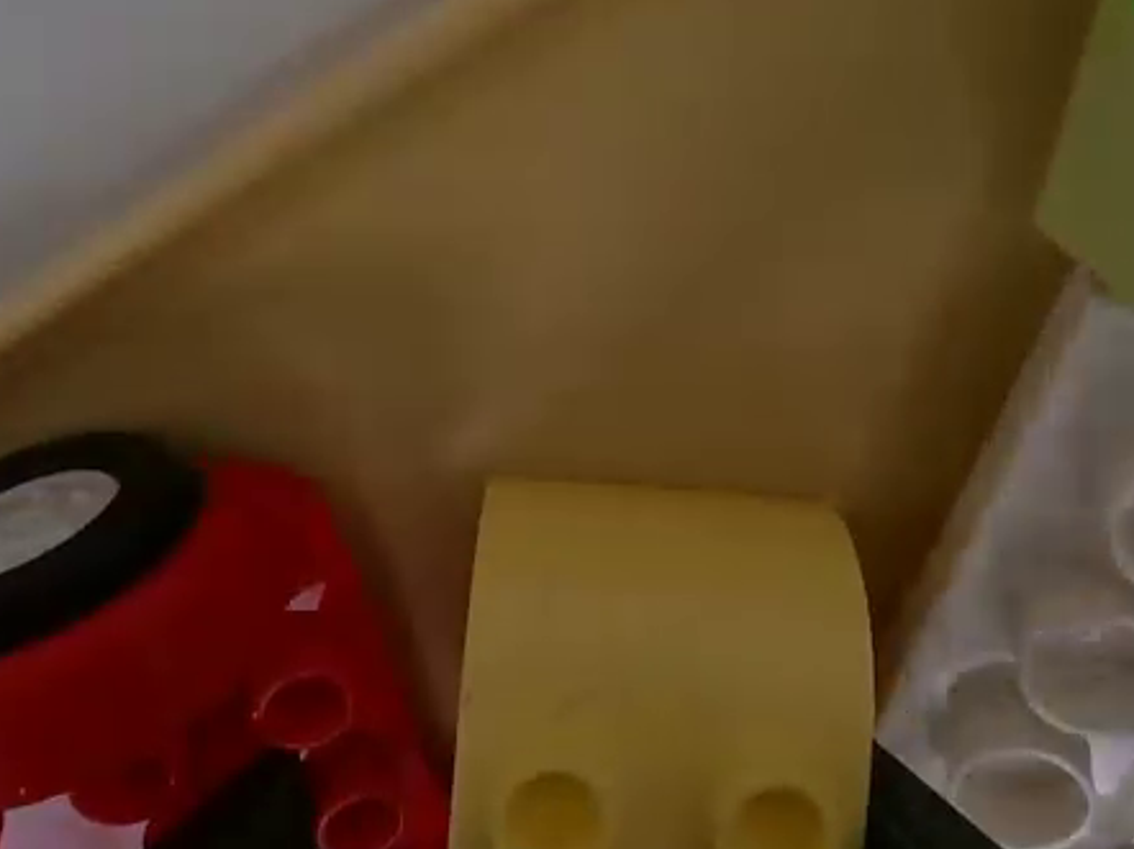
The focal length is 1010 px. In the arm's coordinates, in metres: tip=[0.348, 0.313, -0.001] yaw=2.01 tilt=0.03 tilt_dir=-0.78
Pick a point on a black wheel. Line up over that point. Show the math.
Black wheel: pixel (24, 550)
Going straight down, the gripper lands at: (563, 798)
Error right in the image ~ -0.040 m
Error up in the image ~ 0.032 m
Image right, in the arm's axes = (cos(yaw), sin(yaw)) = (cos(2.01), sin(2.01)) = (-0.425, 0.905)
Image up, in the arm's axes = (-sin(yaw), cos(yaw)) = (-0.905, -0.425)
Move = error right * image right + error up * image up = -0.040 * (-0.425, 0.905) + 0.032 * (-0.905, -0.425) = (-0.012, -0.050) m
New position = tip + move = (0.348, 0.313) + (-0.012, -0.050) = (0.336, 0.263) m
Distance to move = sqrt((-0.012)**2 + (-0.050)**2) = 0.051 m
Lined up to begin with (within 0.02 m)? 0.051 >= 0.02, so no
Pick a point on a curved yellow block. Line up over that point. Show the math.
Curved yellow block: pixel (663, 609)
Going straight down, the gripper lands at: (563, 798)
Error right in the image ~ 0.009 m
Error up in the image ~ 0.026 m
Image right, in the arm's axes = (cos(yaw), sin(yaw)) = (cos(2.01), sin(2.01)) = (-0.425, 0.905)
Image up, in the arm's axes = (-sin(yaw), cos(yaw)) = (-0.905, -0.425)
Move = error right * image right + error up * image up = 0.009 * (-0.425, 0.905) + 0.026 * (-0.905, -0.425) = (-0.027, -0.003) m
New position = tip + move = (0.348, 0.313) + (-0.027, -0.003) = (0.321, 0.310) m
Distance to move = sqrt((-0.027)**2 + (-0.003)**2) = 0.027 m
Lined up to begin with (within 0.02 m)? 0.027 >= 0.02, so no
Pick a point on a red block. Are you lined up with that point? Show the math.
Red block: pixel (203, 632)
Going straight down, the gripper lands at: (563, 798)
Error right in the image ~ -0.027 m
Error up in the image ~ 0.026 m
Image right, in the arm's axes = (cos(yaw), sin(yaw)) = (cos(2.01), sin(2.01)) = (-0.425, 0.905)
Image up, in the arm's axes = (-sin(yaw), cos(yaw)) = (-0.905, -0.425)
Move = error right * image right + error up * image up = -0.027 * (-0.425, 0.905) + 0.026 * (-0.905, -0.425) = (-0.012, -0.035) m
New position = tip + move = (0.348, 0.313) + (-0.012, -0.035) = (0.336, 0.278) m
Distance to move = sqrt((-0.012)**2 + (-0.035)**2) = 0.037 m
Lined up (within 0.02 m)? 0.037 >= 0.02, so no
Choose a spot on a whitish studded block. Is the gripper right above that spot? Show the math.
Whitish studded block: pixel (1104, 660)
Going straight down, the gripper lands at: (563, 798)
Error right in the image ~ 0.052 m
Error up in the image ~ 0.011 m
Image right, in the arm's axes = (cos(yaw), sin(yaw)) = (cos(2.01), sin(2.01)) = (-0.425, 0.905)
Image up, in the arm's axes = (-sin(yaw), cos(yaw)) = (-0.905, -0.425)
Move = error right * image right + error up * image up = 0.052 * (-0.425, 0.905) + 0.011 * (-0.905, -0.425) = (-0.032, 0.042) m
New position = tip + move = (0.348, 0.313) + (-0.032, 0.042) = (0.316, 0.355) m
Distance to move = sqrt((-0.032)**2 + 0.042**2) = 0.053 m
Lined up (within 0.02 m)? 0.053 >= 0.02, so no
